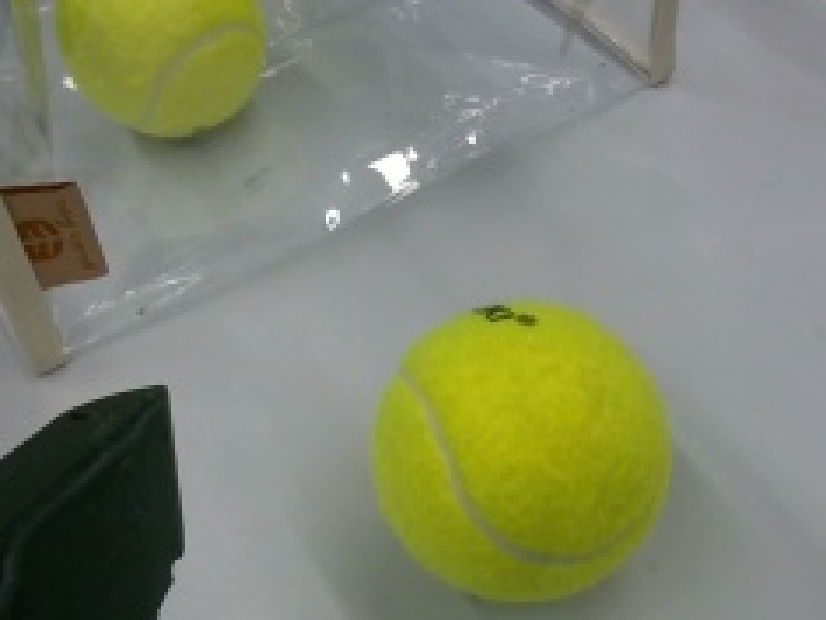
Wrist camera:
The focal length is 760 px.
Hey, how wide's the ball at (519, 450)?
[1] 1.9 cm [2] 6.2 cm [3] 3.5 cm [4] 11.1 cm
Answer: [2]
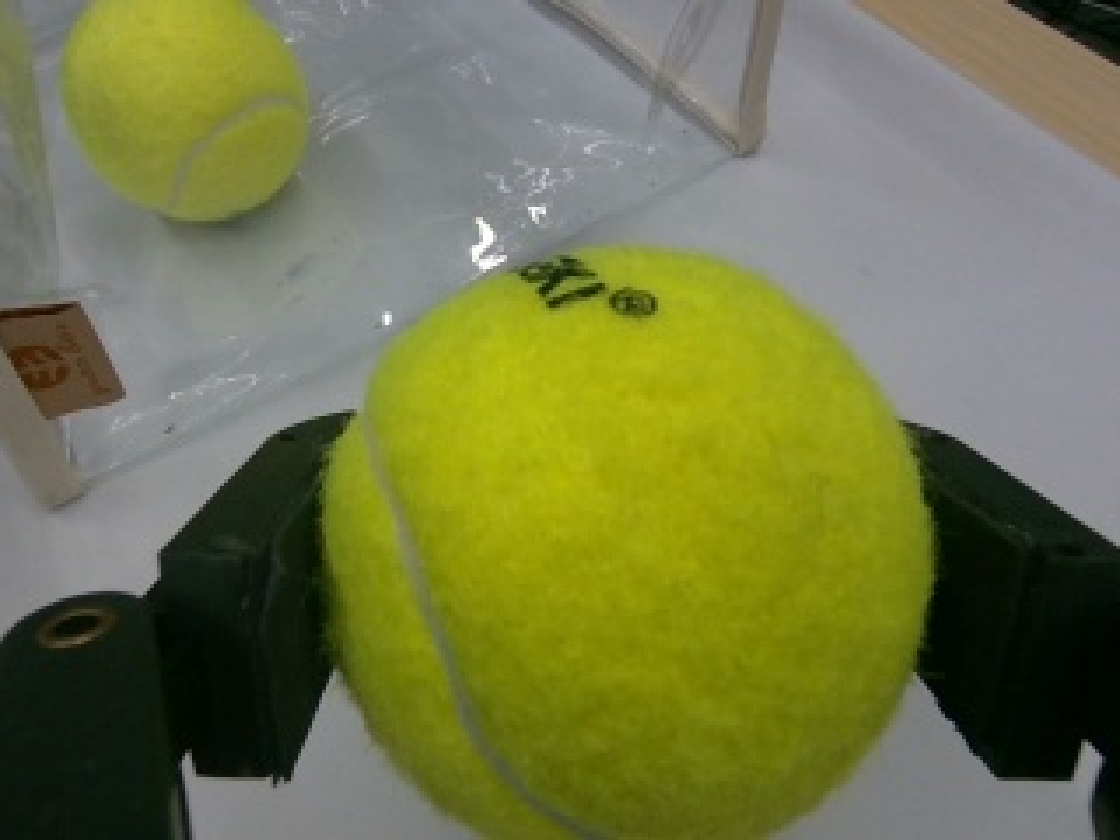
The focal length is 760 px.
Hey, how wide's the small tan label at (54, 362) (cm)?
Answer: 1.9 cm
